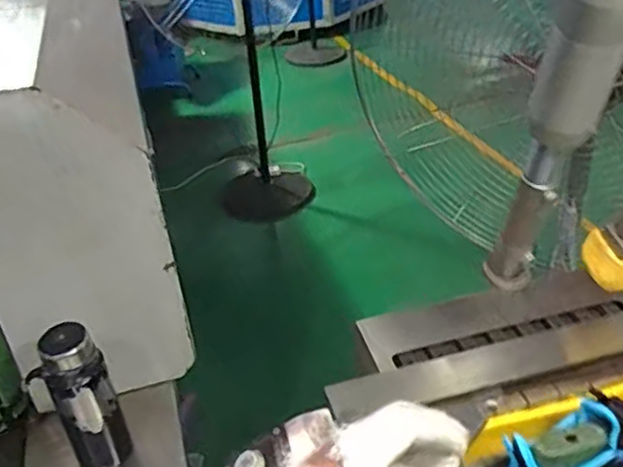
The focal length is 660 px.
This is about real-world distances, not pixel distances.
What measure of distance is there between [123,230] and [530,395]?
594 millimetres

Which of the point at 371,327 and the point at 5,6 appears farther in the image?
the point at 5,6

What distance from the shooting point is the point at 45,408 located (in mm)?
1100

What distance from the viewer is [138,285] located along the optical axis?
1014 mm

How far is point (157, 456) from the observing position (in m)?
1.063

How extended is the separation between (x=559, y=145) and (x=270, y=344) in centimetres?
220.0

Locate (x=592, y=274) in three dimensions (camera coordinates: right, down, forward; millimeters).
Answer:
(330, 48, 777)

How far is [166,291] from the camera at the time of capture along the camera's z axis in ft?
3.376

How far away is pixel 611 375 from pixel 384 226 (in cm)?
184.6

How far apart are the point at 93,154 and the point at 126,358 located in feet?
1.111

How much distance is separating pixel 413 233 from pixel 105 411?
1796mm

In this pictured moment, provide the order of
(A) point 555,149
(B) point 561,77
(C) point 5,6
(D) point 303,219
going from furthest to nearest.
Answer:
(D) point 303,219, (C) point 5,6, (A) point 555,149, (B) point 561,77

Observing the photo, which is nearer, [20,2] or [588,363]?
[588,363]

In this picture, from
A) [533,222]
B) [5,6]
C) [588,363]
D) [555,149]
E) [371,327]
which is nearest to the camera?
[555,149]

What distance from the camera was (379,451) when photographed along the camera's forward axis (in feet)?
1.444

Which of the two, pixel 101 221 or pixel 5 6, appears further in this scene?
pixel 5 6

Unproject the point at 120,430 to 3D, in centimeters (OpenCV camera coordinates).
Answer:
(-28.4, 29.3, 99.6)

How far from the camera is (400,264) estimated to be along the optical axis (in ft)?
8.623

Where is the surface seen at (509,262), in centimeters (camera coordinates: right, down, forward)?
(20.9, 3.1, 69.7)

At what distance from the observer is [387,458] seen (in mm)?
439

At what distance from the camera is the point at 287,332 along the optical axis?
2676mm

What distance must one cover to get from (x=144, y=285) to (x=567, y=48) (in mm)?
721

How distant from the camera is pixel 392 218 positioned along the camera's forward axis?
102.12 inches
